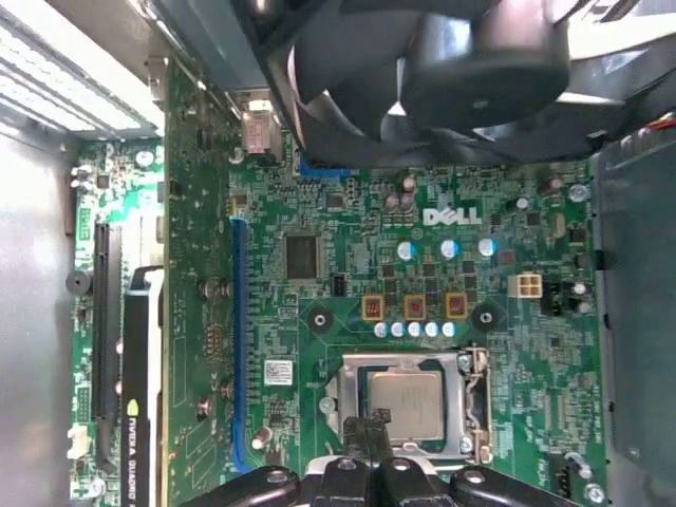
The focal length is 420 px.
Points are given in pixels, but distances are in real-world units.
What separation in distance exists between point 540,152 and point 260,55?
0.330 feet

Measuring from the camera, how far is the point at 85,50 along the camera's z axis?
0.422 ft

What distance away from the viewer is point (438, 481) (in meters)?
0.105

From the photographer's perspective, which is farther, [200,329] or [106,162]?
[106,162]

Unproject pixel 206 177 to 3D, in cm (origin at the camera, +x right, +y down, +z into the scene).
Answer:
(-4.9, -3.0, 15.6)

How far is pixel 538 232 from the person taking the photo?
189 millimetres

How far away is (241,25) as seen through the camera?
0.064 metres

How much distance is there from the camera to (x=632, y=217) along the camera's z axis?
6.93 inches

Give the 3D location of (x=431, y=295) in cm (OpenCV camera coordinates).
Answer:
(4.3, 1.6, 19.0)

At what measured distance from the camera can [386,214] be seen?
194mm

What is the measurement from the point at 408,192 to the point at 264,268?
0.074 metres

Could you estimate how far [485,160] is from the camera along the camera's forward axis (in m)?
0.142

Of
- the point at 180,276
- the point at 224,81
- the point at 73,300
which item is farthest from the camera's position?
the point at 73,300

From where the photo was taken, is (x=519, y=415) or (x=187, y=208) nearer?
(x=187, y=208)

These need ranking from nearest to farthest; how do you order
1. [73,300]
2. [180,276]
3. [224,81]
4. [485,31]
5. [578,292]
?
[485,31] < [180,276] < [224,81] < [578,292] < [73,300]

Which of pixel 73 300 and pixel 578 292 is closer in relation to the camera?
pixel 578 292

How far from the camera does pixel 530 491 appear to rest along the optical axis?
92 millimetres

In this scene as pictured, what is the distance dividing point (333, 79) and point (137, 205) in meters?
0.140

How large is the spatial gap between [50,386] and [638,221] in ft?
0.890

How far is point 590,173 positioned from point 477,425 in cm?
12.8

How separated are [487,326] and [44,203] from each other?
210 mm

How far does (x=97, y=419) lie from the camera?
0.184 metres

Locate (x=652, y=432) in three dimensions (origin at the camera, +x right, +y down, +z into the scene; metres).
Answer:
(0.127, 0.070, 0.166)
